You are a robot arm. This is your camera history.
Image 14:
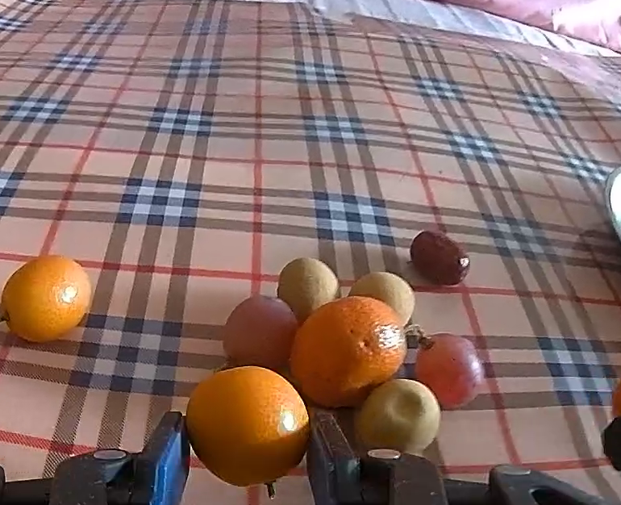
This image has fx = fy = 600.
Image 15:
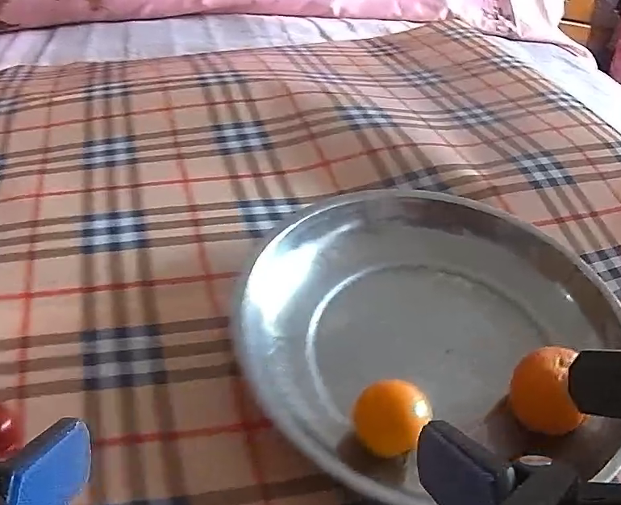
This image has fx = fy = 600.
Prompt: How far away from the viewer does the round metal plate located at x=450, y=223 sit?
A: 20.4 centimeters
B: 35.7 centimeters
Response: B

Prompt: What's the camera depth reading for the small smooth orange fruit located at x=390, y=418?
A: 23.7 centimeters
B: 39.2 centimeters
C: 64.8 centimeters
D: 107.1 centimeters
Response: A

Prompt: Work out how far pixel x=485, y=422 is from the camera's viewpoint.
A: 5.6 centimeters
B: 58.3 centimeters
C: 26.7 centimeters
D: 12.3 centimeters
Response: C

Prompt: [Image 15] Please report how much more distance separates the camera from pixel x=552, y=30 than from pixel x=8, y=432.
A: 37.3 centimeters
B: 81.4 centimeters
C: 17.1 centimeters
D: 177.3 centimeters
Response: B

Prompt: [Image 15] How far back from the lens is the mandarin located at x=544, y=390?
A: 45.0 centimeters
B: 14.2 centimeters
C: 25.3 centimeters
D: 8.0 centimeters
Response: C

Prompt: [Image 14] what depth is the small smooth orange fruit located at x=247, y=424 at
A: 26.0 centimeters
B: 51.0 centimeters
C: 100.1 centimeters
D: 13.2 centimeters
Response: D

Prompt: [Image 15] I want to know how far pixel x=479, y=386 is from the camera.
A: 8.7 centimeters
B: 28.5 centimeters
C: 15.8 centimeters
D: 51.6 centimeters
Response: B

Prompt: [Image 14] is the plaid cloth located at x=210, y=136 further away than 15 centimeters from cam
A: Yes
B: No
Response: A

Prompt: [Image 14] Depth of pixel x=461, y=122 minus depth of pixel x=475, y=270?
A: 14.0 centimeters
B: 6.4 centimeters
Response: A

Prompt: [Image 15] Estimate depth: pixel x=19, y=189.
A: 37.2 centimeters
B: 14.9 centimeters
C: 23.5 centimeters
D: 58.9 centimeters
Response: A

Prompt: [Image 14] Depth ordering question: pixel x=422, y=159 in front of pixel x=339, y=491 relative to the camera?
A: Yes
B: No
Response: B

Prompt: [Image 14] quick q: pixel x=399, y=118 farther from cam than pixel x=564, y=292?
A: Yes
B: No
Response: A

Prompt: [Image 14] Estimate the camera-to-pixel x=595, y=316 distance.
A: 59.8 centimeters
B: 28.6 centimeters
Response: B

